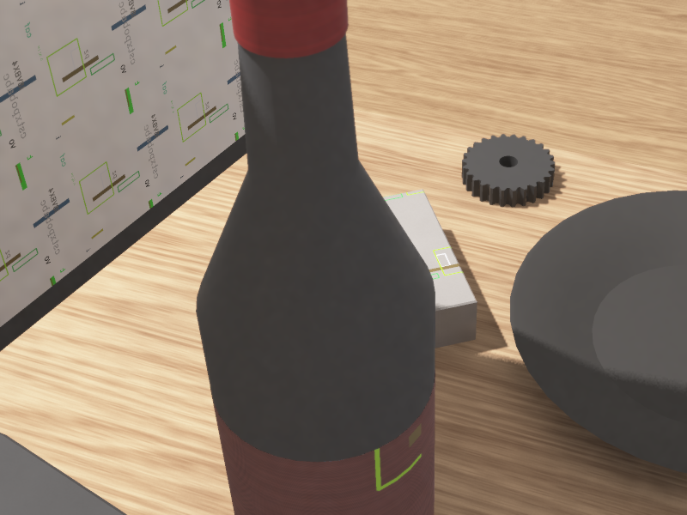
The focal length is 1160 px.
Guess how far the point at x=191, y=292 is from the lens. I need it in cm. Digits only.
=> 63.9
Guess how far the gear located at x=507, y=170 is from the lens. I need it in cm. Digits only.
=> 68.5
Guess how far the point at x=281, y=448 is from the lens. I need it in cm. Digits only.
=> 36.1
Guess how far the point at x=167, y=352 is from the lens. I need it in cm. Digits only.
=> 60.7
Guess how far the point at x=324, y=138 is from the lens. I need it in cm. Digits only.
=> 30.8
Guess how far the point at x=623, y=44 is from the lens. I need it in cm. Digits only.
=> 221.4
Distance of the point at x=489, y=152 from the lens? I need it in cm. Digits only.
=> 69.8
